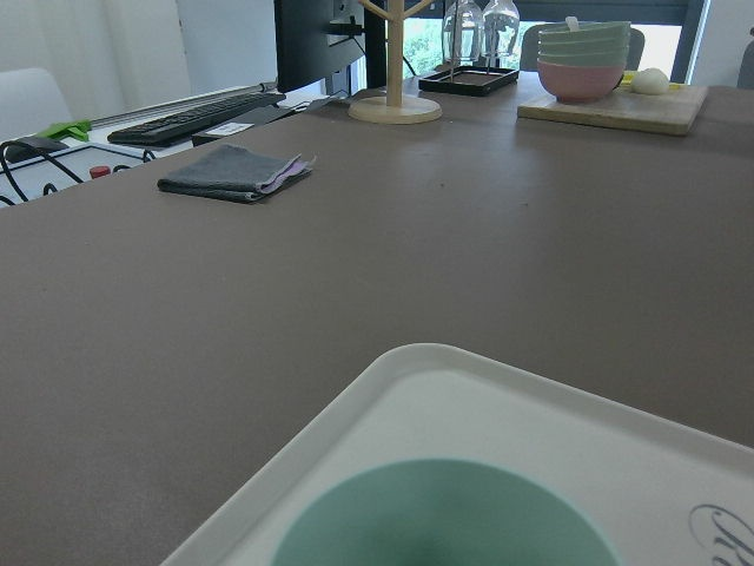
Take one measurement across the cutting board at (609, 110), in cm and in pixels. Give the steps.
Physical span ≈ 26.0 cm
Endpoints: (517, 110), (698, 110)
Span in the image = 698 - 517 = 181 px
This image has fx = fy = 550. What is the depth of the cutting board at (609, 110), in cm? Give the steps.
Depth = focal length × physical span / span in the image = 550 × 26.0 / 181 = 79.0 cm
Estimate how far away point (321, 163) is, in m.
0.644
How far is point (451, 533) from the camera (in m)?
0.217
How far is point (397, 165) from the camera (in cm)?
63.7
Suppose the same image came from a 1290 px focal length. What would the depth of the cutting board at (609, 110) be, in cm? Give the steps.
Depth = focal length × physical span / span in the image = 1290 × 26.0 / 181 = 185.3 cm
